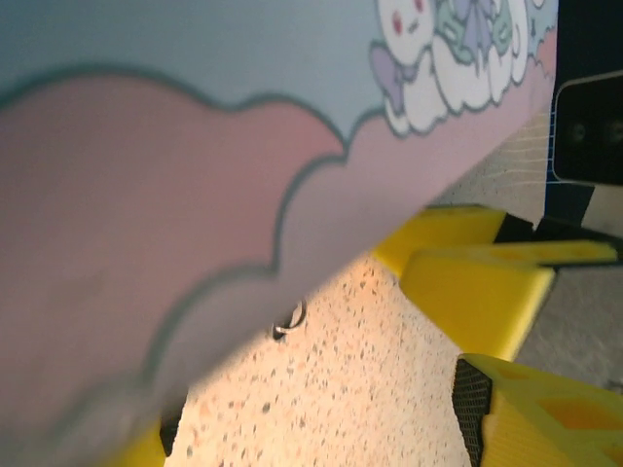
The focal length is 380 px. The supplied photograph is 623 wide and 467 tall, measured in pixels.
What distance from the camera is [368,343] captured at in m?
0.187

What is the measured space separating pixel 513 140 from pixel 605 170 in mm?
270

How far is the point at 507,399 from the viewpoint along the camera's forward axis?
0.069 metres

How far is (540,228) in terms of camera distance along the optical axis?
0.554 ft

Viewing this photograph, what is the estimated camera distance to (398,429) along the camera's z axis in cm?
21.9

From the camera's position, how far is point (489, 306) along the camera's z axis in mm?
105

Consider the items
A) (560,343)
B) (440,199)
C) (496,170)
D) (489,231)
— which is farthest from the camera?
(496,170)

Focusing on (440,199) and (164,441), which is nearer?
(164,441)

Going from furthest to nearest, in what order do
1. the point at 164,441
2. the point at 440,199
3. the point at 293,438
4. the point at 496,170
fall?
the point at 496,170, the point at 440,199, the point at 293,438, the point at 164,441

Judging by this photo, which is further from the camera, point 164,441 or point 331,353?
point 331,353

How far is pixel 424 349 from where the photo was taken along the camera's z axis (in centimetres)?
24.1

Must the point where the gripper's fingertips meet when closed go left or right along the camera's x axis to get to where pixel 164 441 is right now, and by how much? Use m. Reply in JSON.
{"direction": "left", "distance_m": 0.034}

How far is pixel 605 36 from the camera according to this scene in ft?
1.856

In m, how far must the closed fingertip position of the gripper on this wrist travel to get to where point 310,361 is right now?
0.062

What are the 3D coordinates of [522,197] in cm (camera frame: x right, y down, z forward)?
(24.4, -4.0, 43.5)

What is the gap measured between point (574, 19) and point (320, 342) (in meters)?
0.711

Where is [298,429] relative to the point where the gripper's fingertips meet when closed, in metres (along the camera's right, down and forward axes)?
(-0.006, 0.044, 0.056)

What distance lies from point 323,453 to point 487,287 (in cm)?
10.8

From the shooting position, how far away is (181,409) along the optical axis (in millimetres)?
97

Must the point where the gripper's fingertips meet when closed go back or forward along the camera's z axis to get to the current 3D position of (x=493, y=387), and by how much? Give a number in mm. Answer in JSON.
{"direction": "back", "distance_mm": 19}

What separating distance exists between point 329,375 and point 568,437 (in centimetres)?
11.4

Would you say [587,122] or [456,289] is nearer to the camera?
[456,289]

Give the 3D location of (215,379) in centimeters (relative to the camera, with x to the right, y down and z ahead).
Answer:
(-3.0, 4.6, 11.7)

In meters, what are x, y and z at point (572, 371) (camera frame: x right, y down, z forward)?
(0.075, 0.040, 0.107)

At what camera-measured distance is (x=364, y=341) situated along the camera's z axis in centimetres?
18.4

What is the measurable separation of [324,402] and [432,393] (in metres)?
0.127

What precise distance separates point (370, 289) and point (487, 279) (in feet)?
0.276
